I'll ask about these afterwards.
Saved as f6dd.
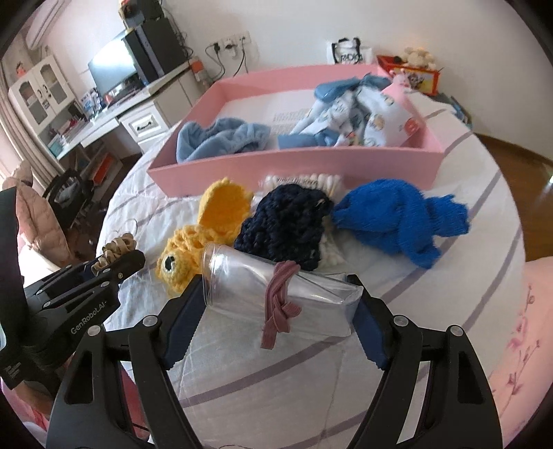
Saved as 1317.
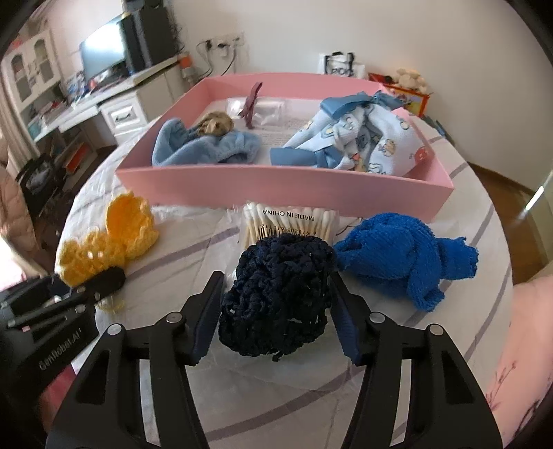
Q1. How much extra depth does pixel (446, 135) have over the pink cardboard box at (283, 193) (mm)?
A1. 784 millimetres

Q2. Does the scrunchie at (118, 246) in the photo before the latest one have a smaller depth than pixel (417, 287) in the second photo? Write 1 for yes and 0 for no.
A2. 0

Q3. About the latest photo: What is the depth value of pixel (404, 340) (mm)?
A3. 62 millimetres

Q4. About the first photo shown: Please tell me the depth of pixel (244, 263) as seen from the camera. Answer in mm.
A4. 101 millimetres

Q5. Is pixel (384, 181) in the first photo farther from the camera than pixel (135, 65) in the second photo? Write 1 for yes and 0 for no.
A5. 0

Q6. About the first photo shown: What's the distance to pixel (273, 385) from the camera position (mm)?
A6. 109 millimetres

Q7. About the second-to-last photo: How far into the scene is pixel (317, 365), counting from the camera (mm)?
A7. 111 millimetres

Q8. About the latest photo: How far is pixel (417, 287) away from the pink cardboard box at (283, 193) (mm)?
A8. 108 millimetres

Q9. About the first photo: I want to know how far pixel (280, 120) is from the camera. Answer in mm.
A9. 265 millimetres

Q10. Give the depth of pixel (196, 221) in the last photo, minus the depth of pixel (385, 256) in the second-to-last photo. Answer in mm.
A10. 28 millimetres

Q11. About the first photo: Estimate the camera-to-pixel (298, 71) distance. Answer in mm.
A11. 288 millimetres

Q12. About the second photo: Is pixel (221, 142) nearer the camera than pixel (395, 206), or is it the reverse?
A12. Pixel (395, 206)

